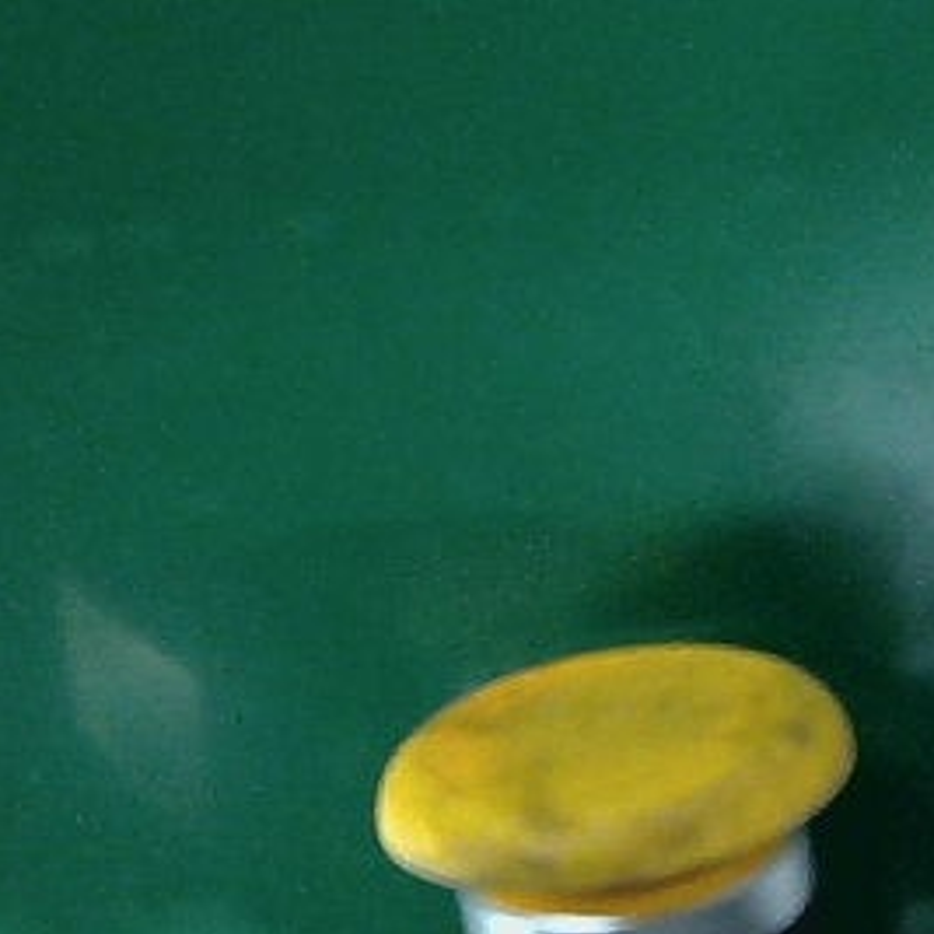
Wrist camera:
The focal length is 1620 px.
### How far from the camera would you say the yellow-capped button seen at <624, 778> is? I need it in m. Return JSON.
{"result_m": 0.133}

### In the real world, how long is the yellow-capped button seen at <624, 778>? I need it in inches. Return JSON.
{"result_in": 1.5}

